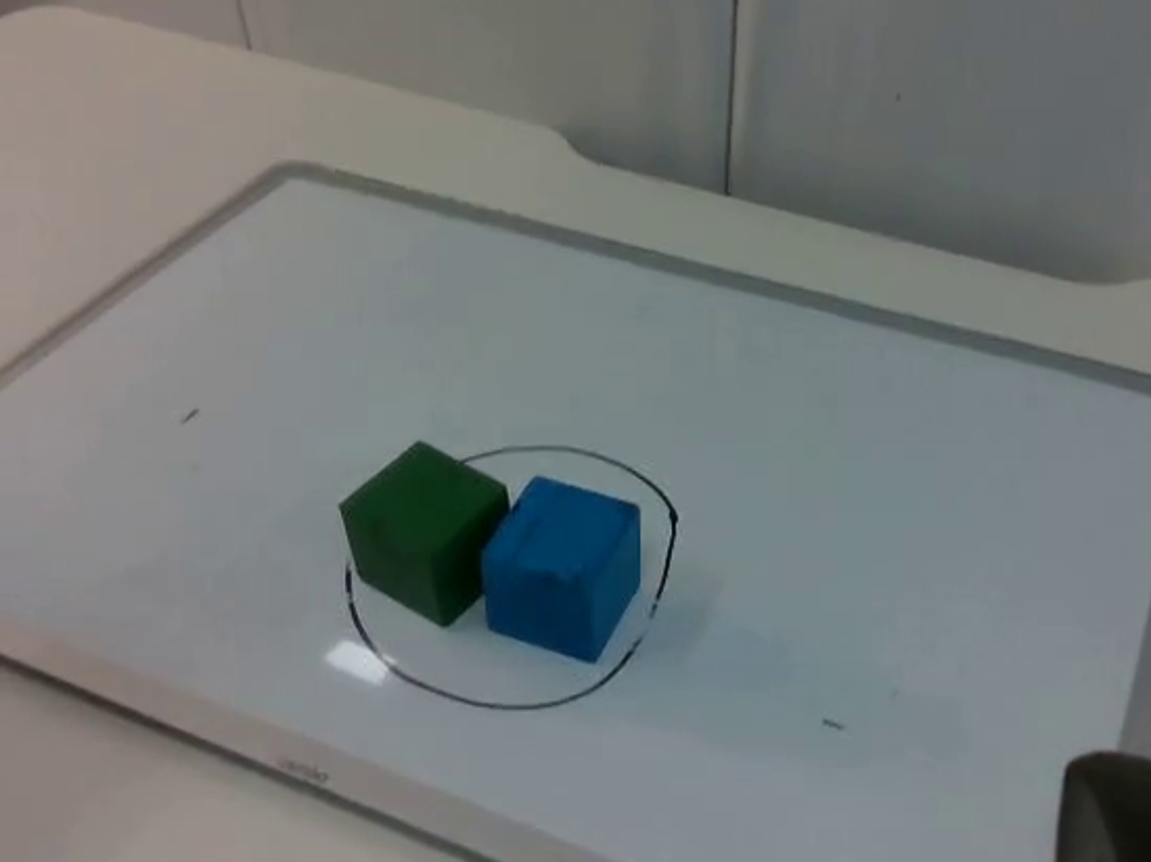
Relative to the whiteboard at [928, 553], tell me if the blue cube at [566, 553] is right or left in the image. left
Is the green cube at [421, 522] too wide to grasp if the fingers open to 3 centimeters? yes
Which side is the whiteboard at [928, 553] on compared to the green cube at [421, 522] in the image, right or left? right
